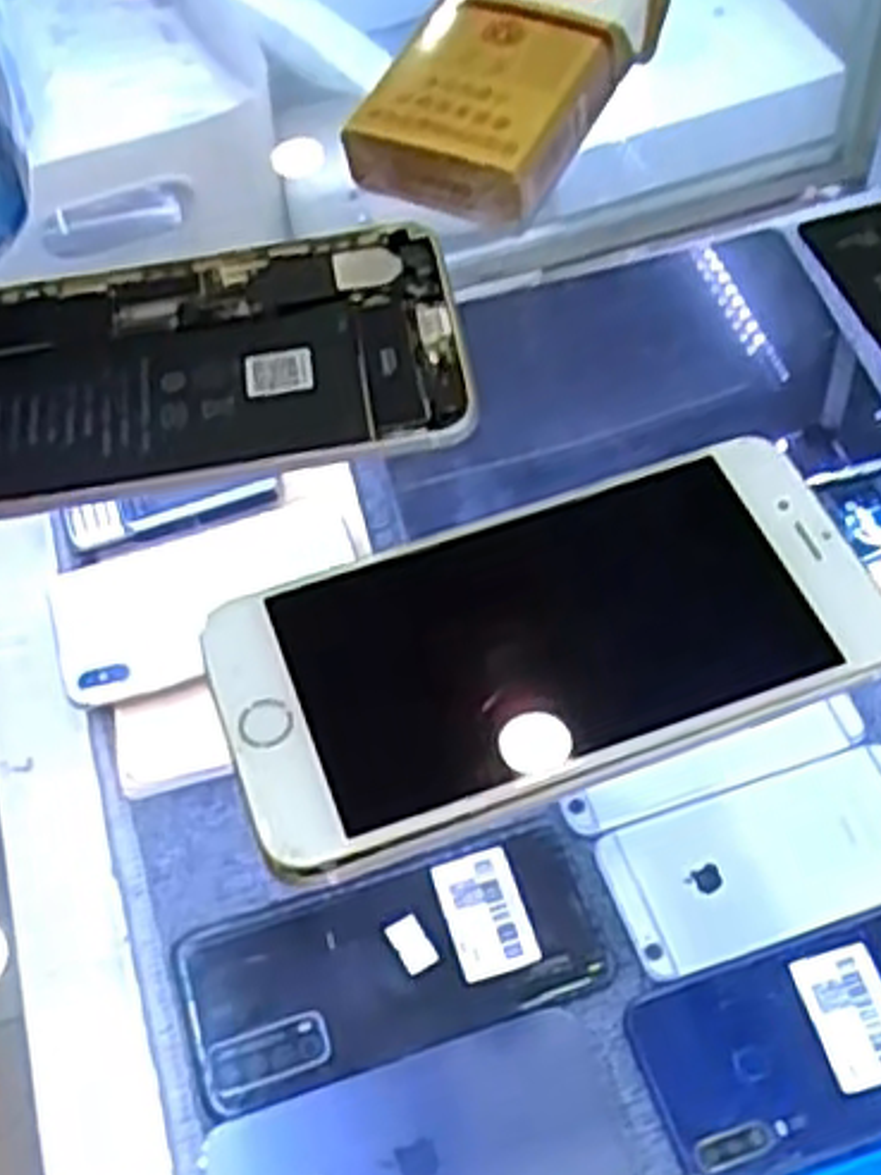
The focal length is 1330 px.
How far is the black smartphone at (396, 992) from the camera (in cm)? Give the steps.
Opposite edges: (188, 1034), (586, 902)
Physical size parallel to the image plane ≈ 16.5 cm
Apparent size = √((586 − 188)² + (1034 − 902)²) = 419 px
Distance from the camera = focal length × physical size / apparent size = 1330 × 16.5 / 419 = 52.4 cm
